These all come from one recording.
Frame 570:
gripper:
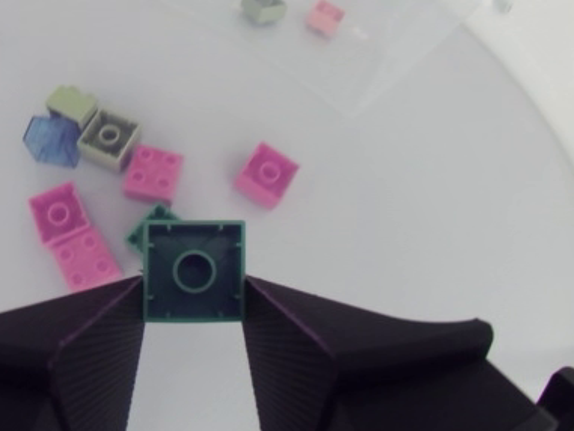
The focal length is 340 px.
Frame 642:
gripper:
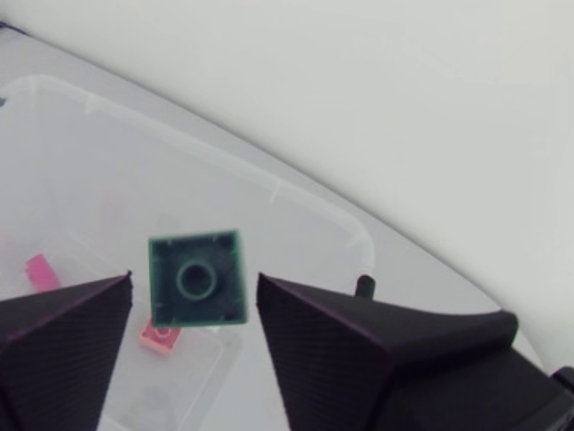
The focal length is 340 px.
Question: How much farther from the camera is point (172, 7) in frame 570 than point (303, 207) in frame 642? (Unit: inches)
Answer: 2.3 in

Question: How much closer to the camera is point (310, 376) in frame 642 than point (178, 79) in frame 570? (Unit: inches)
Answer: 6.3 in

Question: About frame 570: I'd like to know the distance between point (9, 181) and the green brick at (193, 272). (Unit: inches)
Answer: 7.0 in

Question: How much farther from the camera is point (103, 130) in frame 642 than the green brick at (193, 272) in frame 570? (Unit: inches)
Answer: 4.4 in

